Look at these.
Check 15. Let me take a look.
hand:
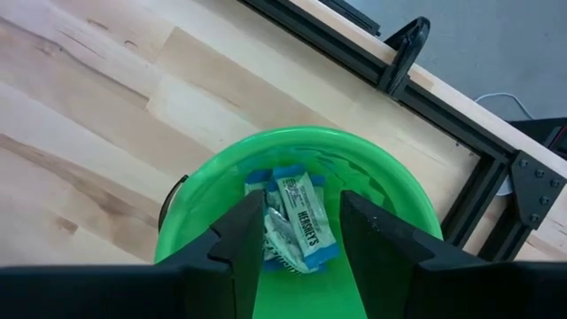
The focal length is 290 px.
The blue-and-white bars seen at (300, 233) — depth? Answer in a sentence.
The depth is 254 mm.
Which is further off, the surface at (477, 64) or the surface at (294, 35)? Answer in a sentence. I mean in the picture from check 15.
My answer is the surface at (477, 64).
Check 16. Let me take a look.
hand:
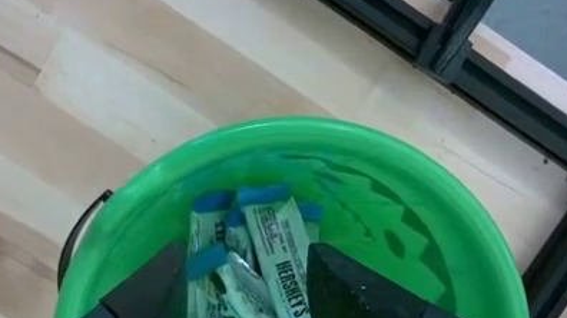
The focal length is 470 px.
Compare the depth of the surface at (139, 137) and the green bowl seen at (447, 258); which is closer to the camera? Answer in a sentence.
I'd say the green bowl seen at (447, 258).
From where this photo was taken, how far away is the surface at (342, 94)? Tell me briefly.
About 296 mm from the camera.
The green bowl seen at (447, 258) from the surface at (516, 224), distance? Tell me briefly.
Around 147 mm, point to point.
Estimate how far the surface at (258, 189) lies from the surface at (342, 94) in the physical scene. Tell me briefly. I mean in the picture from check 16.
Best guess: 81 mm.
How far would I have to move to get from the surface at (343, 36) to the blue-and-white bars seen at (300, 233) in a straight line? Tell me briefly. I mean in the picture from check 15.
186 mm or so.
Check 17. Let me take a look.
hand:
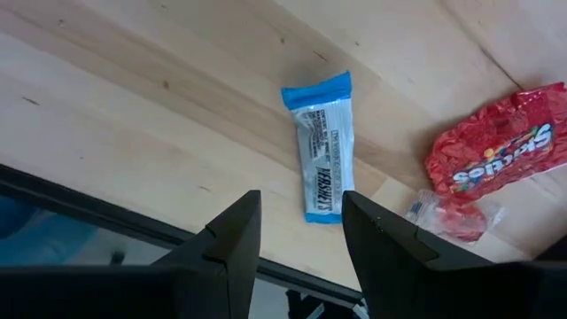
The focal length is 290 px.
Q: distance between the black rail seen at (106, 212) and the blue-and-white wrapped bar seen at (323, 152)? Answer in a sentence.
My estimate is 131 mm.
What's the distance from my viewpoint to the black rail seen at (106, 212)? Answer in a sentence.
The black rail seen at (106, 212) sits about 168 mm away.
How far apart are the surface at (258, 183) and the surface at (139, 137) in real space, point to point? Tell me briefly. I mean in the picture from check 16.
About 78 mm.
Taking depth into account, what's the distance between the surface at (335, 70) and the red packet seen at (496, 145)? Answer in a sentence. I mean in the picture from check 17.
I get 106 mm.
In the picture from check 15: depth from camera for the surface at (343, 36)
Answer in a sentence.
It's roughly 272 mm from the lens.
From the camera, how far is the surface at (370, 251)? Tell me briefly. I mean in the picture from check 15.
Roughly 78 mm from the viewpoint.
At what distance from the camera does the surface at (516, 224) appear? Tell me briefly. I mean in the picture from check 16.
Somewhere near 316 mm.
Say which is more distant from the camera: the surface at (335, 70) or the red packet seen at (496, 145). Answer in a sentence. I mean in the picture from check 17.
The red packet seen at (496, 145) is the farther one.
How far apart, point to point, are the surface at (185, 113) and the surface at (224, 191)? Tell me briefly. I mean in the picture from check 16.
About 54 mm, straight-line.
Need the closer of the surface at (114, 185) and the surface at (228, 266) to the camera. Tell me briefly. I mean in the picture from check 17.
Going with the surface at (228, 266).
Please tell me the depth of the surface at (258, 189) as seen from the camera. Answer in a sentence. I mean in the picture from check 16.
That's 265 mm.
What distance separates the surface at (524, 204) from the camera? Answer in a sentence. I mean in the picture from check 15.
It's about 285 mm away.
